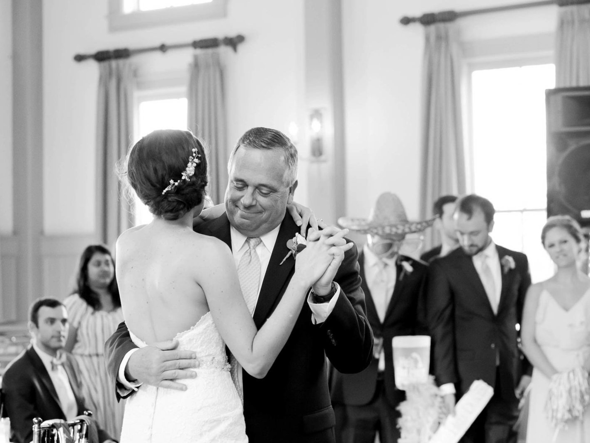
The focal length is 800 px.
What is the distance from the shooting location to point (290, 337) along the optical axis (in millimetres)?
2199

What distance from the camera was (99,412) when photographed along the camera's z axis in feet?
15.8

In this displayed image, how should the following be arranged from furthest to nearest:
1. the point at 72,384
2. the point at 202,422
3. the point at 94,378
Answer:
the point at 94,378 → the point at 72,384 → the point at 202,422

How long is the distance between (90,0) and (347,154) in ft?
12.0

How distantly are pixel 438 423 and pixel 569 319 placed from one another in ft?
2.95

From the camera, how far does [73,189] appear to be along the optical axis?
29.7 ft

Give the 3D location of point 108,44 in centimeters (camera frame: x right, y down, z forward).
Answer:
(-208, -198, 896)

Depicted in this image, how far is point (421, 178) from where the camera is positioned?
7.27m

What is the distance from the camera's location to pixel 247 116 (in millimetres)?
8212

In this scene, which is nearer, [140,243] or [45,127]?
[140,243]

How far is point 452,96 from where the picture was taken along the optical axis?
23.8ft

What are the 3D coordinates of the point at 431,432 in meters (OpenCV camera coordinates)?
(0.74, 1.14, 4.35)

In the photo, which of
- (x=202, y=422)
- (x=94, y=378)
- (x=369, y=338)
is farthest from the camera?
(x=94, y=378)

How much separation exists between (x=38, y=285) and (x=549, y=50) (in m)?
5.93

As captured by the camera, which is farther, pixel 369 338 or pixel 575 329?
pixel 575 329

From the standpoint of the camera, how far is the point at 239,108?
27.1 feet

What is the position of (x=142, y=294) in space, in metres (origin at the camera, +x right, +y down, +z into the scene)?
(-0.36, 0.17, 1.91)

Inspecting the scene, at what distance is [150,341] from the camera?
195 cm

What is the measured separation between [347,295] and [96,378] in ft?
10.2

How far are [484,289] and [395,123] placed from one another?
3424 millimetres

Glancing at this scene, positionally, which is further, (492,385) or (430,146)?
(430,146)

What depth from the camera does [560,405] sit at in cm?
407

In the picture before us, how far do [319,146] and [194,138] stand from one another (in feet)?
18.0
